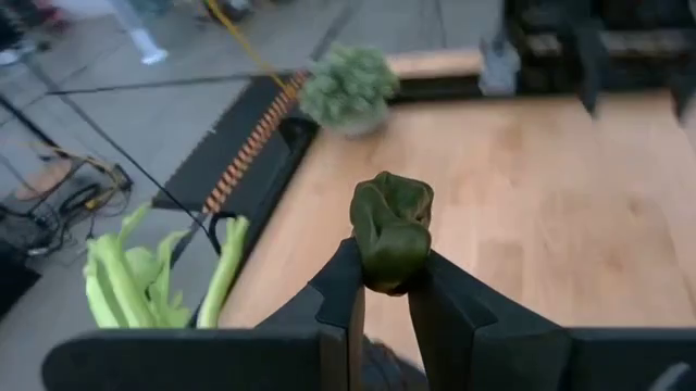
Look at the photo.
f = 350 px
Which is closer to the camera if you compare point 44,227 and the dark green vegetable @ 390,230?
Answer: The dark green vegetable @ 390,230
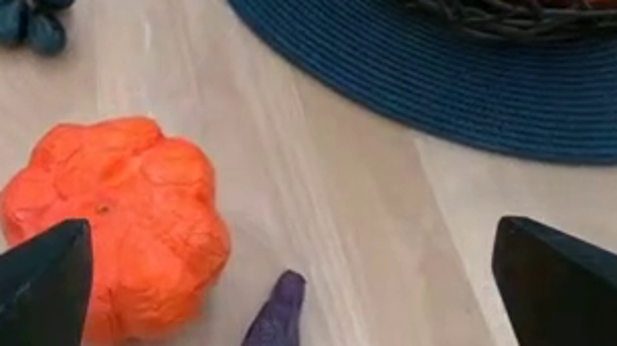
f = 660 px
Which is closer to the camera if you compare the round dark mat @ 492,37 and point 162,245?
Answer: Point 162,245
